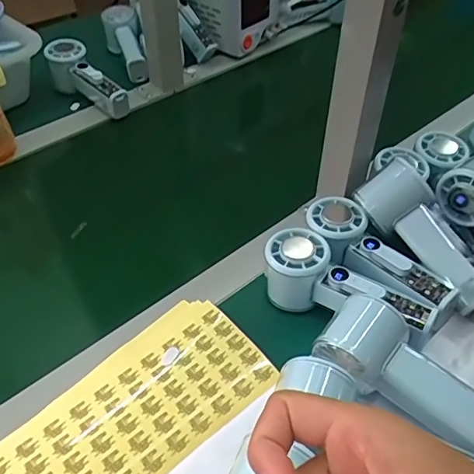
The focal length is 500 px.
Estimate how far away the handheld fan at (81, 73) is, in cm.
70.7
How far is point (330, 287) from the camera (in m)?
0.41
